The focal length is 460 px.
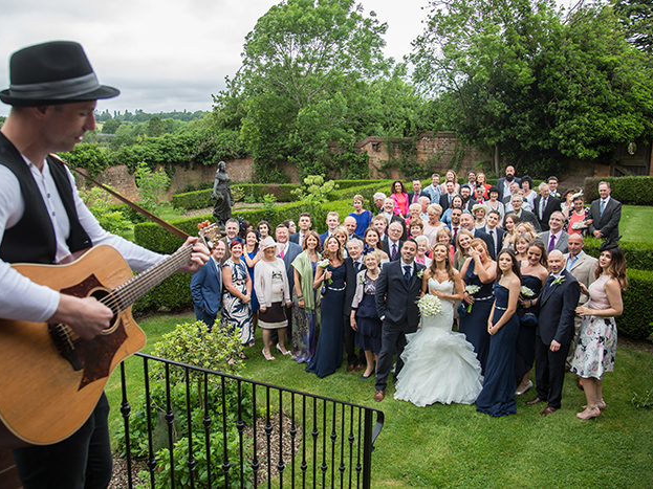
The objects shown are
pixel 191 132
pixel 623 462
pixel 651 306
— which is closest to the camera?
pixel 623 462

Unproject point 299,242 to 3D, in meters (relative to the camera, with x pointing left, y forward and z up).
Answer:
(0.53, 8.86, 0.04)

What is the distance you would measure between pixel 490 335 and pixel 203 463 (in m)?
4.22

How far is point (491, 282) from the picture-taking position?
6.60 m

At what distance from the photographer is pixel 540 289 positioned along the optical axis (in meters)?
6.33

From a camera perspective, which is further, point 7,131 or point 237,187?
point 237,187

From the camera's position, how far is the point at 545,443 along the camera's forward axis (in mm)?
5550

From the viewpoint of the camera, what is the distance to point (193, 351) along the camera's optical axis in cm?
548

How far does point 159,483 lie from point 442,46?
24211 mm

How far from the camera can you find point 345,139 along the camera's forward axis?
30.0 meters

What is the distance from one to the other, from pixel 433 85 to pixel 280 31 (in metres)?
11.7

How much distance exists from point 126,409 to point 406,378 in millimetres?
4821

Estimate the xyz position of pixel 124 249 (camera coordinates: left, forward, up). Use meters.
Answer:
(0.96, 2.17, -0.02)

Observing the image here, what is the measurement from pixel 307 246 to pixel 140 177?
1620cm

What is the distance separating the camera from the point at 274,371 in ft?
24.5

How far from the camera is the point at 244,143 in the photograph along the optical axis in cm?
3393

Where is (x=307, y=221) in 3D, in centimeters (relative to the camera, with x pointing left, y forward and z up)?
(36, 861, 43)

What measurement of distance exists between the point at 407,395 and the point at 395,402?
20 cm

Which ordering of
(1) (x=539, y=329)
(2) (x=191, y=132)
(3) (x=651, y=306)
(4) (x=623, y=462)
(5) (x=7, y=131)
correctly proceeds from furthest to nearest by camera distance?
(2) (x=191, y=132) > (3) (x=651, y=306) > (1) (x=539, y=329) > (4) (x=623, y=462) > (5) (x=7, y=131)

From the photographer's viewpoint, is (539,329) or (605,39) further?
(605,39)

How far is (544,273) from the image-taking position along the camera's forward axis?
20.8ft

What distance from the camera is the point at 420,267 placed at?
667cm
